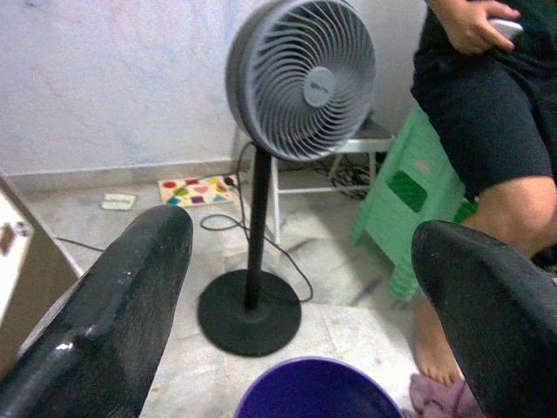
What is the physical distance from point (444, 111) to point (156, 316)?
2.921 feet

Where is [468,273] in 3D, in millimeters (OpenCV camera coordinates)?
(40, 14, 76)

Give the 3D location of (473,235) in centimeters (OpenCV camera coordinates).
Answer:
(4.5, 0.6, 8.3)

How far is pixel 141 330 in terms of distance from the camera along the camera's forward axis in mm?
67

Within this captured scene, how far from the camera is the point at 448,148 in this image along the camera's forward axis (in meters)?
0.828

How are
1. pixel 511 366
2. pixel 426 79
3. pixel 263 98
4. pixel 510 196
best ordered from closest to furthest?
pixel 511 366
pixel 263 98
pixel 510 196
pixel 426 79

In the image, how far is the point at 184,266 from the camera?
9.6 cm

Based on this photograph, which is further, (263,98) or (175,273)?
(263,98)

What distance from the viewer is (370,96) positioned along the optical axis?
0.605 m

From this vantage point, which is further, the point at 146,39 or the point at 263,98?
the point at 146,39

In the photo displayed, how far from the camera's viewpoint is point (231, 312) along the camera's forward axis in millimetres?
941

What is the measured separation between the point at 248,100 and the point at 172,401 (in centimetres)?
66.5

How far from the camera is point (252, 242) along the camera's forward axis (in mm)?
832

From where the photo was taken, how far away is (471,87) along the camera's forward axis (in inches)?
30.48

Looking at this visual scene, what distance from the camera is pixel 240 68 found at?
0.496 metres

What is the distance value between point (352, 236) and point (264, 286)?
0.409 meters

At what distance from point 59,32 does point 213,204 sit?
2.313 feet

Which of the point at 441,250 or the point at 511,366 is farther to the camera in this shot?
the point at 441,250

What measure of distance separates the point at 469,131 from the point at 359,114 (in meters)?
0.316

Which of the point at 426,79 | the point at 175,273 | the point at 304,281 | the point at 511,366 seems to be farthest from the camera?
the point at 304,281

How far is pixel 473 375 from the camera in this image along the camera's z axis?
76mm

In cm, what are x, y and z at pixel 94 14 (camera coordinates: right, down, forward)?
(-55.3, -58.1, 103.6)

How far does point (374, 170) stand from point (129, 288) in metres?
1.334
